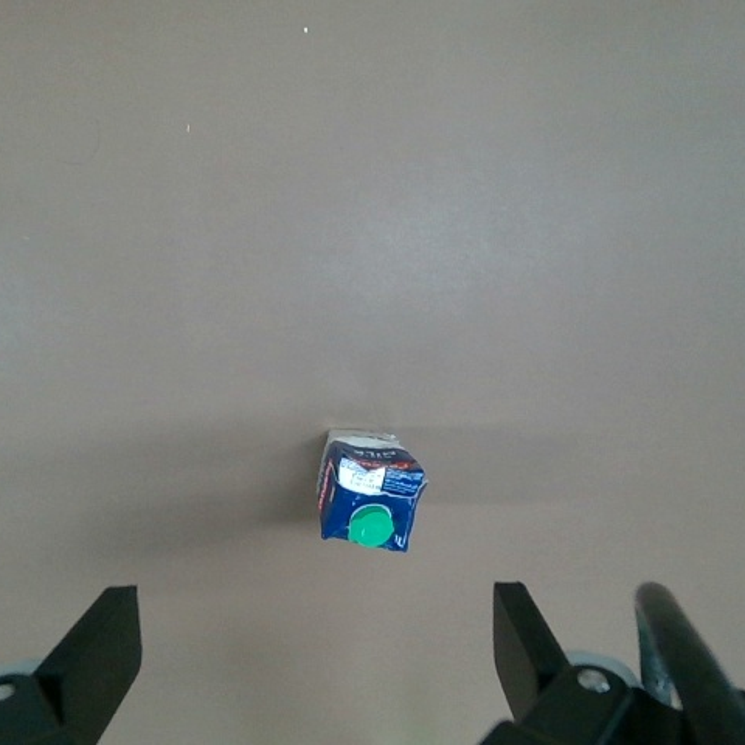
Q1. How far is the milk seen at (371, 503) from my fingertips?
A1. 0.286 m

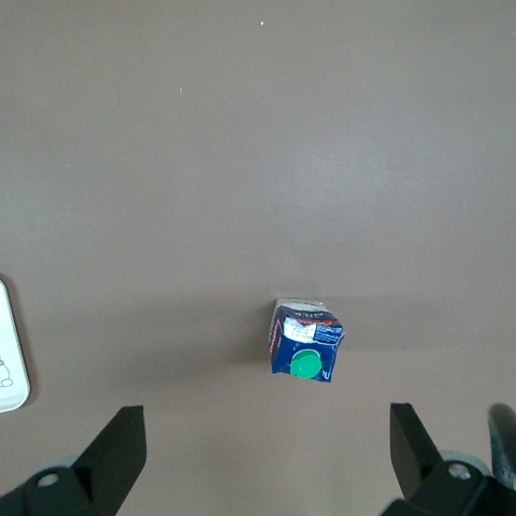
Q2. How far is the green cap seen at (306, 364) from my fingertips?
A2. 0.291 m

